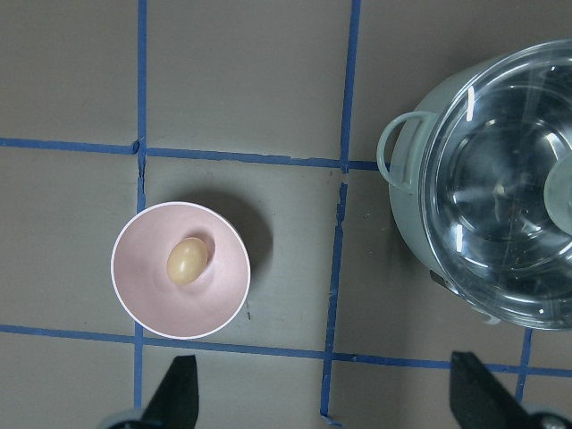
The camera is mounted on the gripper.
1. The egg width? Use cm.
Side to side, the width of the egg is about 4cm.
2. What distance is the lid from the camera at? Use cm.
The camera depth at the lid is 45cm.
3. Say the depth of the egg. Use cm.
The egg lies at roughly 48cm from the camera.
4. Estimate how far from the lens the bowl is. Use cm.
From where the picture was taken, the bowl is about 47cm away.
